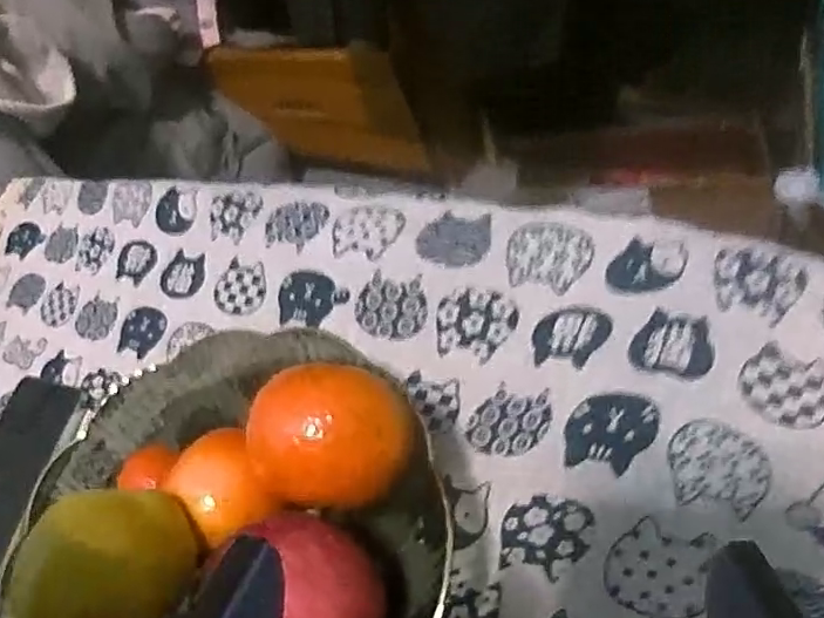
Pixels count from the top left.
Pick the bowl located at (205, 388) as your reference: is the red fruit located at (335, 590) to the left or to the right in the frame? right
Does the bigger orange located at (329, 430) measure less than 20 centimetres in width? yes
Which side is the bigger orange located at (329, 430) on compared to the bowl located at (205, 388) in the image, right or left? right
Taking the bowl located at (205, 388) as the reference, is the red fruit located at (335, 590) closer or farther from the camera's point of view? closer
